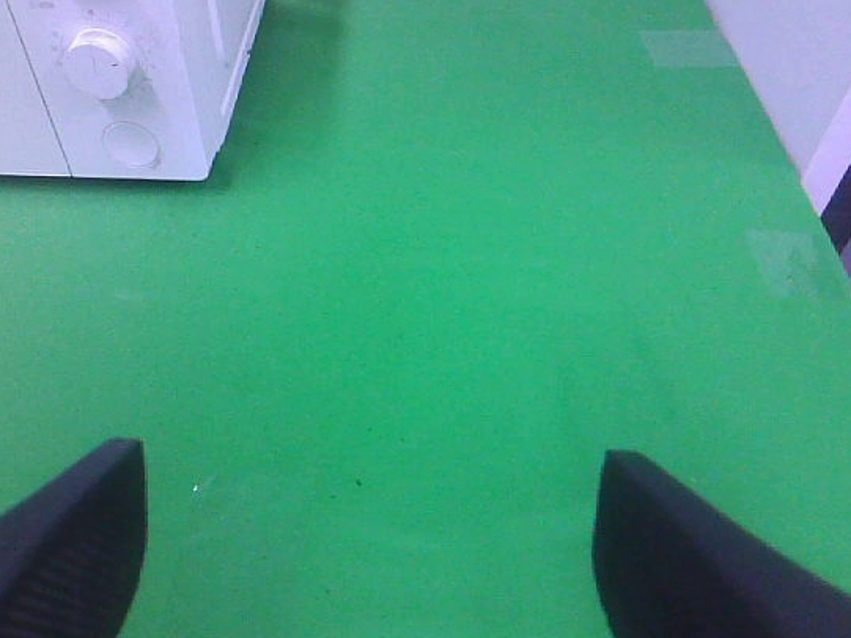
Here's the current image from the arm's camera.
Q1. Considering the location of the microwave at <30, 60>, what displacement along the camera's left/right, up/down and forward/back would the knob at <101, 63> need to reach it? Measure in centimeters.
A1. 4.7 centimetres to the left, then 0.7 centimetres up, then 1.9 centimetres forward

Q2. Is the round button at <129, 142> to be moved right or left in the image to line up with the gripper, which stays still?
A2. right

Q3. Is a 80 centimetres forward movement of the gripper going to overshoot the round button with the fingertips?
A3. yes

